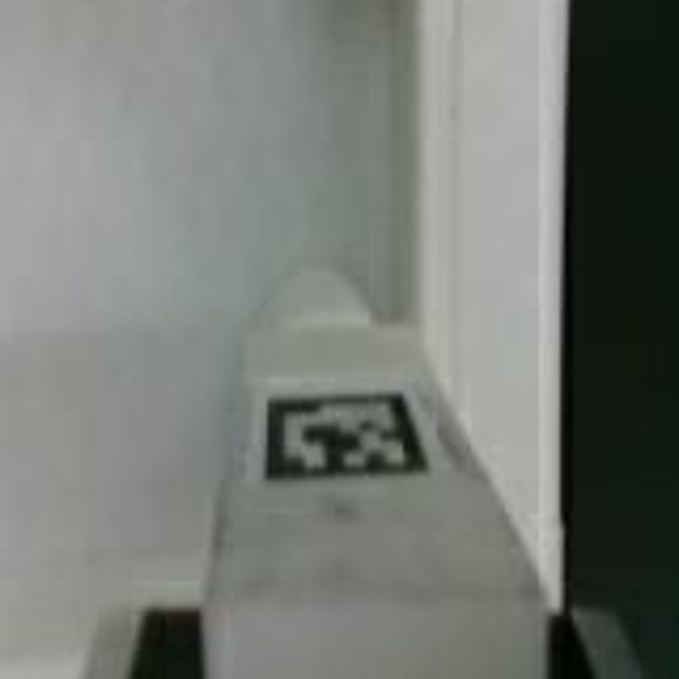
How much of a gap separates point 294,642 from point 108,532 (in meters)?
0.109

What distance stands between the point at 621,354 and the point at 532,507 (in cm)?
4.4

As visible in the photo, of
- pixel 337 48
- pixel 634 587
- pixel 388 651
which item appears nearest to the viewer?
pixel 388 651

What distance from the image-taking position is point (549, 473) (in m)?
0.139

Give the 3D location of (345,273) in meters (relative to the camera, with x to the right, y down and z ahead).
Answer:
(0.001, -0.009, 0.157)

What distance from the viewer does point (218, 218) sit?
15.3cm

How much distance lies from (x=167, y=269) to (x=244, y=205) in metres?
0.020

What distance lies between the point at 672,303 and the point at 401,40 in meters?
0.078

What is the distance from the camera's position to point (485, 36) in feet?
0.416

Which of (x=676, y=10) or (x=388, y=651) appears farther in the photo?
(x=676, y=10)

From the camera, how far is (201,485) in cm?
16.0

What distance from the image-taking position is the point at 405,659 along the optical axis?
6.5cm

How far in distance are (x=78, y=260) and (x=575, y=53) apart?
0.385 feet

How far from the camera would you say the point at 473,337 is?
0.134 m

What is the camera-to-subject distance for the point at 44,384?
15.3cm

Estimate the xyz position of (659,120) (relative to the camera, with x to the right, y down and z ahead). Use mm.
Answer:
(75, -29, 161)

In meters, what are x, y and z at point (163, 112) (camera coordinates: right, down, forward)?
(-0.040, -0.029, 0.148)

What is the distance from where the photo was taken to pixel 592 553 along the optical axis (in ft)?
0.569

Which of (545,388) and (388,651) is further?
(545,388)

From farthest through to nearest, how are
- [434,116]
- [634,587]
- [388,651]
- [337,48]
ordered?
[634,587] → [337,48] → [434,116] → [388,651]

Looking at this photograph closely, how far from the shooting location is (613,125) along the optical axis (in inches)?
6.30

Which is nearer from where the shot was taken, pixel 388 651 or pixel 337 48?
pixel 388 651

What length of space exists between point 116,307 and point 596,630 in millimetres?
111
